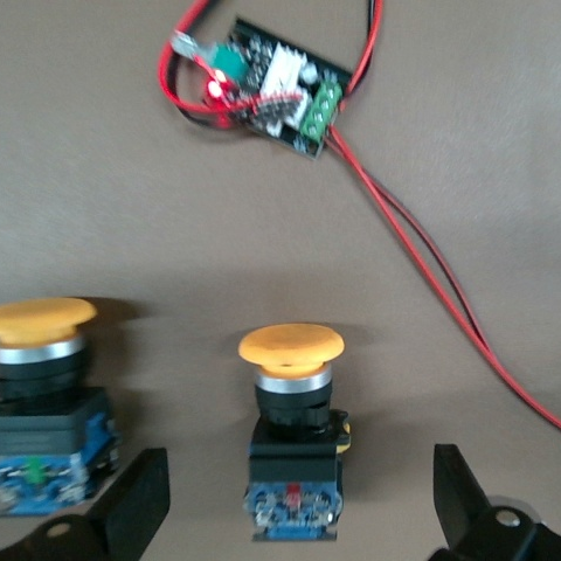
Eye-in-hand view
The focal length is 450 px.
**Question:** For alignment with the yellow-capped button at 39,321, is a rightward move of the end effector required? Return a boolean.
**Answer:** False

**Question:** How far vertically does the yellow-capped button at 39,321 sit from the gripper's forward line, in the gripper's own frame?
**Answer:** Up: 4.9 centimeters.

